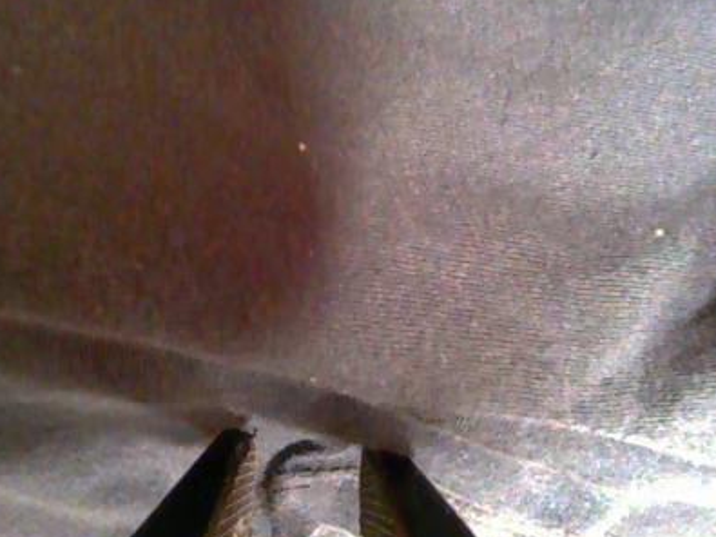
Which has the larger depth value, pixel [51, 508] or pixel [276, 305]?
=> Pixel [51, 508].
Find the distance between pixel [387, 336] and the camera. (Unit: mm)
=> 72 millimeters.
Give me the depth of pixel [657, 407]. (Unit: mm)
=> 81 millimeters.
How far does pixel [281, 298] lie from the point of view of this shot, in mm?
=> 68 millimeters.
